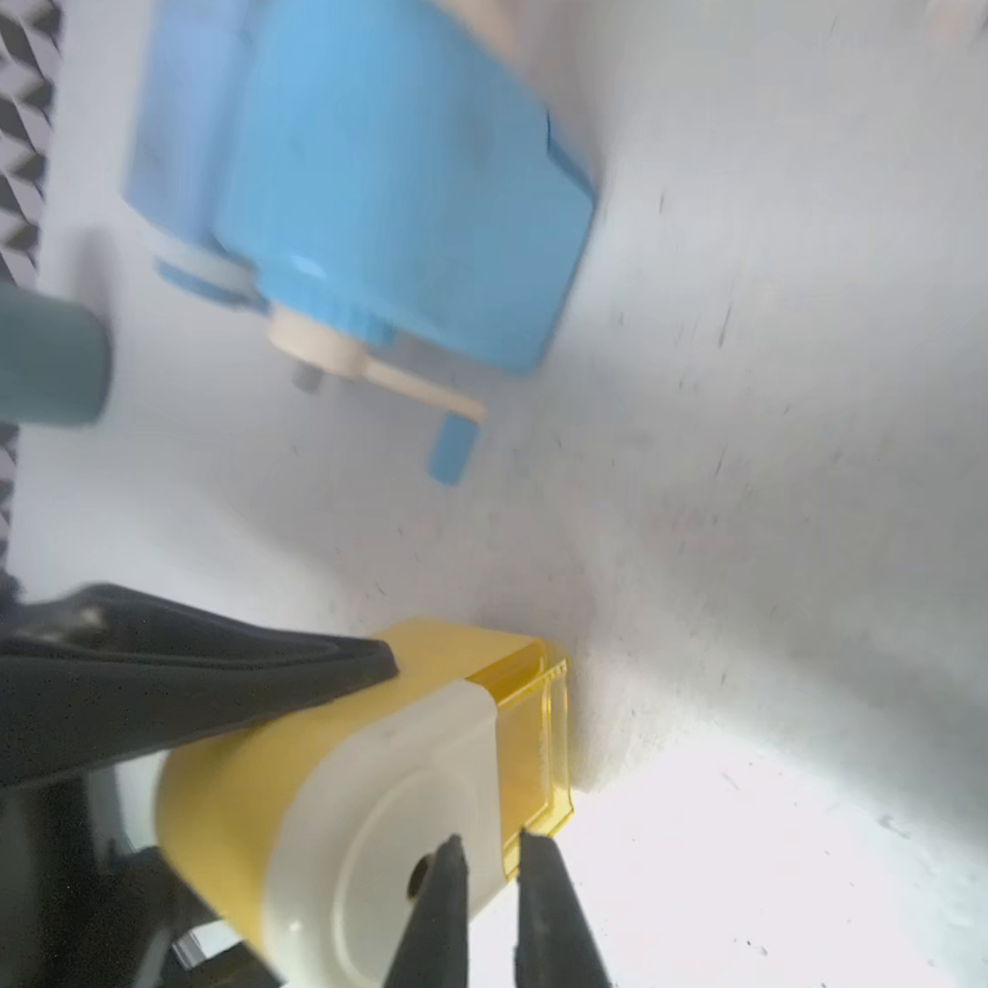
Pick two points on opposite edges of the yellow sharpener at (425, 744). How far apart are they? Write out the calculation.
Physical span ≈ 8.9 cm
Edge pixels: (224, 918), (545, 642)
Apparent span = sqrt((545 - 224)^2 + (918 - 642)^2) = 423 px
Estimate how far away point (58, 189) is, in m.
0.42
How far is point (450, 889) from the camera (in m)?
0.08
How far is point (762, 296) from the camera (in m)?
0.14
